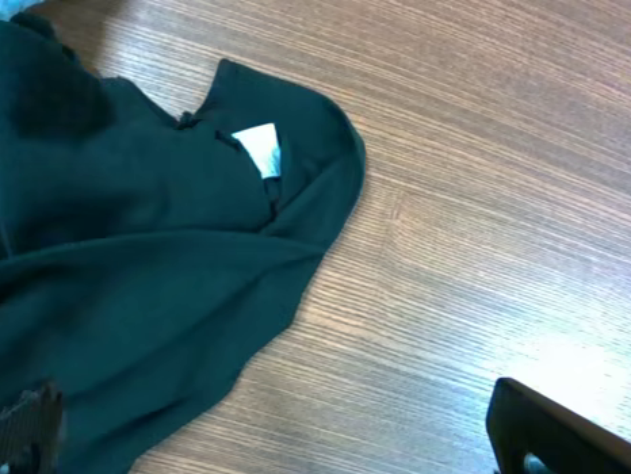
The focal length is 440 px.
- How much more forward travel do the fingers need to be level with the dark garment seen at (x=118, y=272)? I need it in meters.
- Around 0.089 meters to go.
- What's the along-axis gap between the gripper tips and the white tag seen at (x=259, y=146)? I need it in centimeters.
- Roughly 15.7 centimeters ahead of the tips.
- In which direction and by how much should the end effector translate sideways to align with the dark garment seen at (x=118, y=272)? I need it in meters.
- Maybe 0.067 meters to the left.
